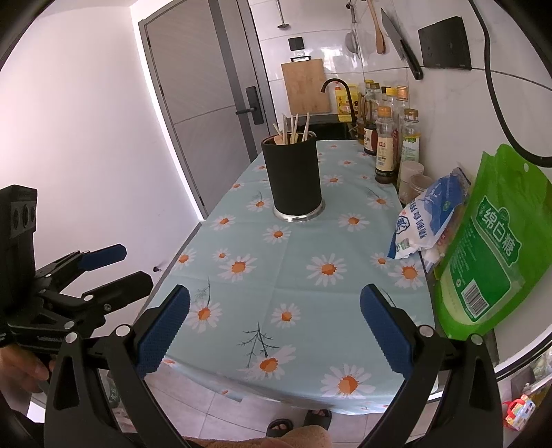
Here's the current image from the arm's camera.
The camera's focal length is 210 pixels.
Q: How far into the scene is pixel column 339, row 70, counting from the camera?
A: Estimated at 95.9 cm.
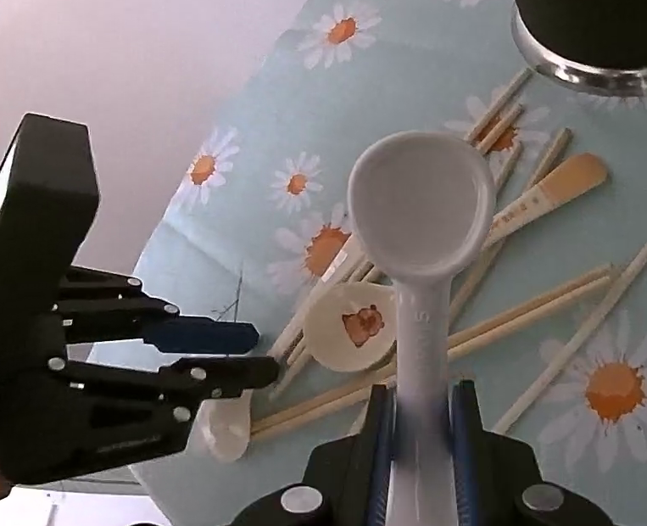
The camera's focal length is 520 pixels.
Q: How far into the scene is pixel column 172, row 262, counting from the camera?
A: Estimated at 34.1 cm.
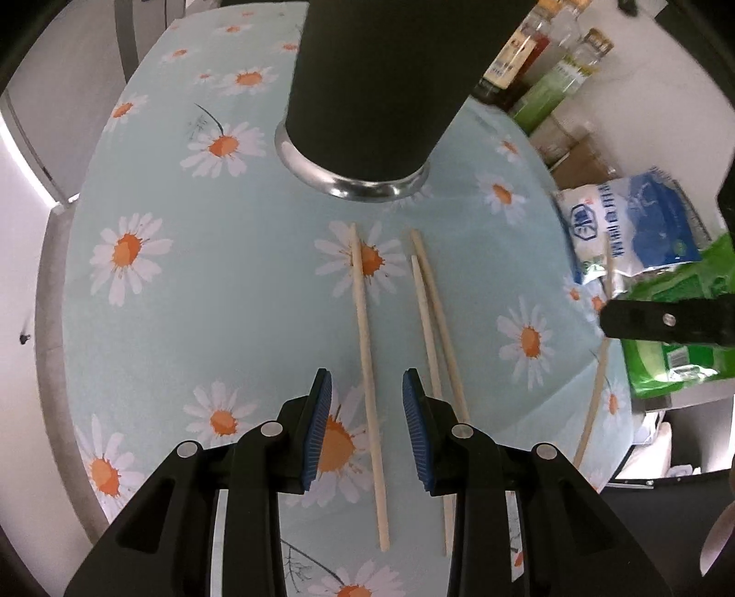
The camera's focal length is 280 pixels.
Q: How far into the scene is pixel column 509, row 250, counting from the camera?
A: Estimated at 20.2 cm.
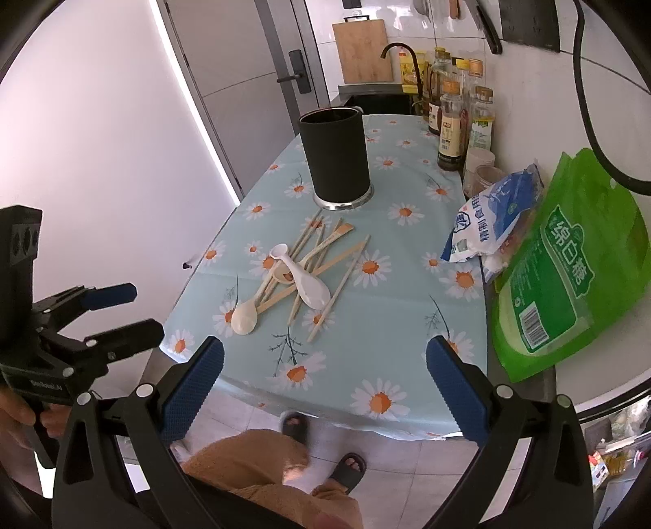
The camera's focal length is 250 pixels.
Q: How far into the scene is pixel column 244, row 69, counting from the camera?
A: Estimated at 107.8 cm.
